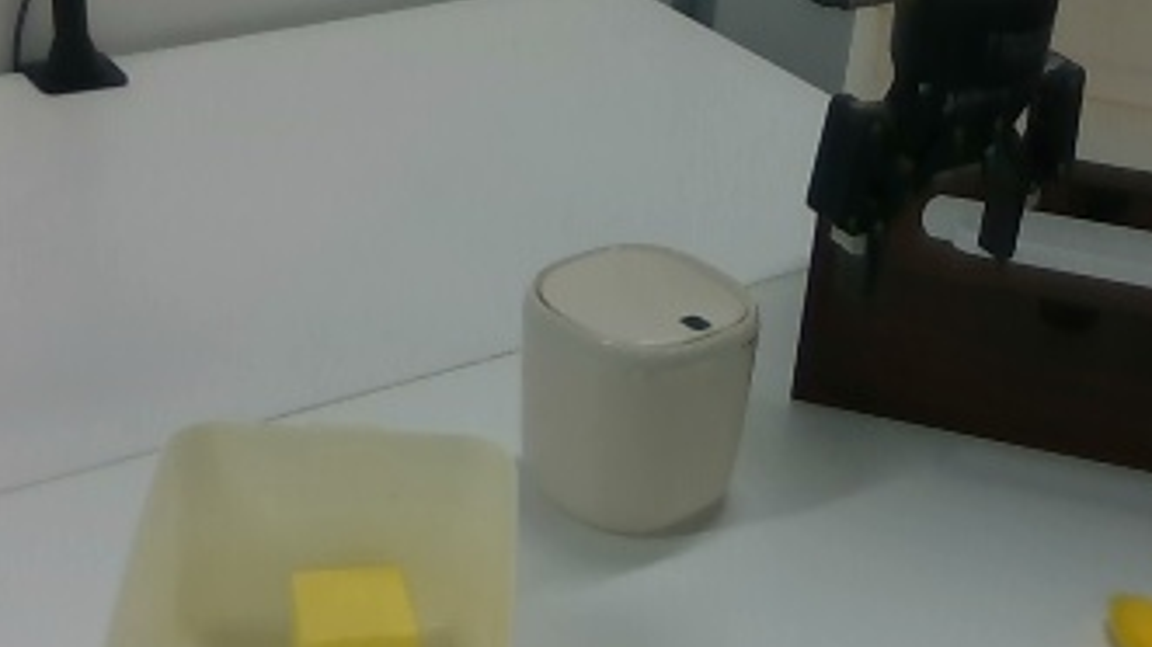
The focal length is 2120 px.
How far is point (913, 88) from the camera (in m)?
0.992
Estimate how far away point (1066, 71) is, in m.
1.042
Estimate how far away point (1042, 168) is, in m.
1.074
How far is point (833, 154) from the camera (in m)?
1.001
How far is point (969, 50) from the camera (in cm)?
96.9
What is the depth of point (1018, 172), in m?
1.051
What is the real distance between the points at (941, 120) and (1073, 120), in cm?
9.0
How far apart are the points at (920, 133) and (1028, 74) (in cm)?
5.7
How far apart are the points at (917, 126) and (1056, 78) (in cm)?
9.1
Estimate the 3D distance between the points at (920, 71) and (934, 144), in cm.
3.8
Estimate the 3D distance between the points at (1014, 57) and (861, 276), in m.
0.132
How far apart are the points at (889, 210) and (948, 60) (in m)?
0.080
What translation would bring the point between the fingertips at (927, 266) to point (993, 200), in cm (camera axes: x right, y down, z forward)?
3.5, -3.5, 1.1
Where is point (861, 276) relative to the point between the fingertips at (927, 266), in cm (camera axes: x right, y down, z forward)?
-3.7, 0.9, -3.4
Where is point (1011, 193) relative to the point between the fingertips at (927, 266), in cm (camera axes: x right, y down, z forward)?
4.2, -3.7, -0.2
